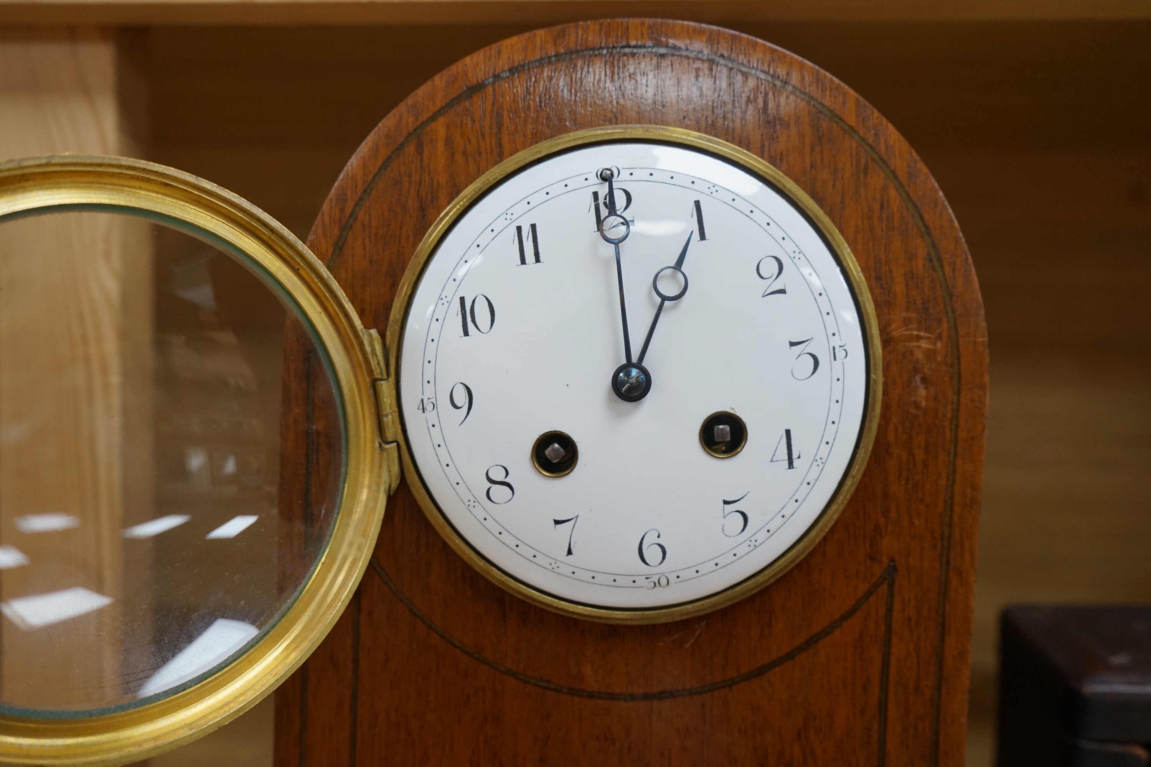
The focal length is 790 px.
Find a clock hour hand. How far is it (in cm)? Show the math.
Position in the image: (665, 296)
Edge pixels: (638, 364), (691, 232)
Span in pixels = sqrt((691 - 638)^2 + (364 - 232)^2) = 142 px
True span ≈ 2.7 cm
Depth = focal length * true span / span in pixels = 790 * 2.7 / 142 = 15.0 cm
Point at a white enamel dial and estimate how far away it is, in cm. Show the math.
Position in the image: (699, 359)
Edge pixels: (412, 455), (854, 297)
Span in pixels = sqrt((854 - 412)^2 + (455 - 297)^2) = 469 px
True span ≈ 9.2 cm
Depth = focal length * true span / span in pixels = 790 * 9.2 / 469 = 15.5 cm
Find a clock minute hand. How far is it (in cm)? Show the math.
Position in the image: (616, 242)
Edge pixels: (607, 168), (630, 361)
Span in pixels = sqrt((630 - 607)^2 + (361 - 168)^2) = 194 px
True span ≈ 3.8 cm
Depth = focal length * true span / span in pixels = 790 * 3.8 / 194 = 15.5 cm
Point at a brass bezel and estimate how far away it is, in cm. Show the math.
Position in the image: (846, 267)
Edge pixels: (587, 129), (704, 612)
Span in pixels = sqrt((704 - 587)^2 + (612 - 129)^2) = 497 px
True span ≈ 9.8 cm
Depth = focal length * true span / span in pixels = 790 * 9.8 / 497 = 15.6 cm
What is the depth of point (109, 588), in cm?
14.7
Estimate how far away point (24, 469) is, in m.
0.147
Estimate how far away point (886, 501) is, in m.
0.161
